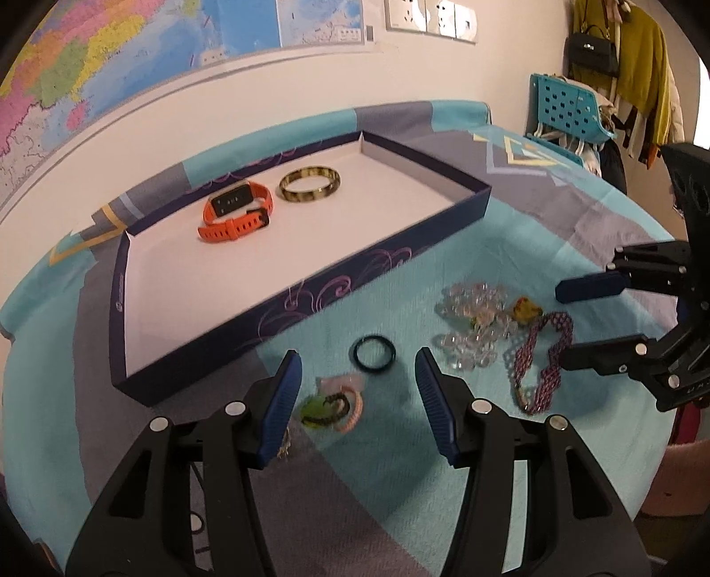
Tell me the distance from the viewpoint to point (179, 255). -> 20.3 centimeters
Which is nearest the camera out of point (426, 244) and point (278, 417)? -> Point (278, 417)
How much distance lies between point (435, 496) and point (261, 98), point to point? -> 42.0 centimeters
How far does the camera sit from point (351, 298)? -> 16.7 centimeters
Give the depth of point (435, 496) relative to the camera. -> 9.0 centimeters
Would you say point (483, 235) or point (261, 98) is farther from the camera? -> Point (261, 98)
